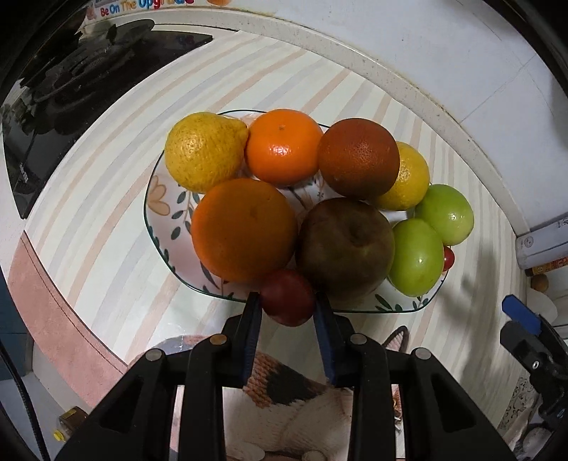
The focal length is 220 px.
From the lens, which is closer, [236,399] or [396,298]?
[236,399]

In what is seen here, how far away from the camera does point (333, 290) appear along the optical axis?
0.376 feet

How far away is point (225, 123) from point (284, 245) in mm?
85

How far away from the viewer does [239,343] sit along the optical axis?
79 mm

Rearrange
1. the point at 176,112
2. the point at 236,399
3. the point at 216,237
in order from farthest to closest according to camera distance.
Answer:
the point at 176,112 → the point at 236,399 → the point at 216,237

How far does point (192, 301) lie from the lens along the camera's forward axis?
0.148 metres

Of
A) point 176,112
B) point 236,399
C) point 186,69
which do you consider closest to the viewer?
point 236,399

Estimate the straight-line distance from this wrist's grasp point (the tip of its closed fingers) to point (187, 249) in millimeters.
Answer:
74

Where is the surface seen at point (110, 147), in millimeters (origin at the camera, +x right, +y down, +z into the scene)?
(-187, -100, 160)

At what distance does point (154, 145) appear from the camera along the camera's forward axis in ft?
0.560

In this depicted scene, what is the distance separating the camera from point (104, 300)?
12.9 cm

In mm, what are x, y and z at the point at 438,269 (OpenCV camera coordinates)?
(118, 22, 137)

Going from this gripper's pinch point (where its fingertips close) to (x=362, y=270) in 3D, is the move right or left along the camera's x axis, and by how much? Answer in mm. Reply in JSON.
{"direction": "right", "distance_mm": 40}

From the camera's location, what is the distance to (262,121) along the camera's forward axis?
0.138m

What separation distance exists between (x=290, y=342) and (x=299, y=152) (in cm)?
13.8

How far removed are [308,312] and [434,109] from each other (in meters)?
0.370

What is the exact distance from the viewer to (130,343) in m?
0.126

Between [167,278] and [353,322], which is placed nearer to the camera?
[167,278]

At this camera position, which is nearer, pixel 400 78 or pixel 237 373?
pixel 237 373

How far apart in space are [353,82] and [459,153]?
23.1 cm

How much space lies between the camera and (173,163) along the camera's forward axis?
114 millimetres

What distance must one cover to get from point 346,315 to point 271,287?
0.295 ft

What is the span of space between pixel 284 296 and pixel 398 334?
0.140m

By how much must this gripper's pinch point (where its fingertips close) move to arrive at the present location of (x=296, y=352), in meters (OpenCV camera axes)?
(0.009, 0.052, 0.023)

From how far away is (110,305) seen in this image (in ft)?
0.425

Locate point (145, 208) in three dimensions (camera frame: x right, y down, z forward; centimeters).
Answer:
(-9.7, -2.3, 12.7)

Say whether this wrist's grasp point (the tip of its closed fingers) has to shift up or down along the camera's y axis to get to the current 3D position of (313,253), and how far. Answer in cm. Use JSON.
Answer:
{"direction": "up", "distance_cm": 2.8}
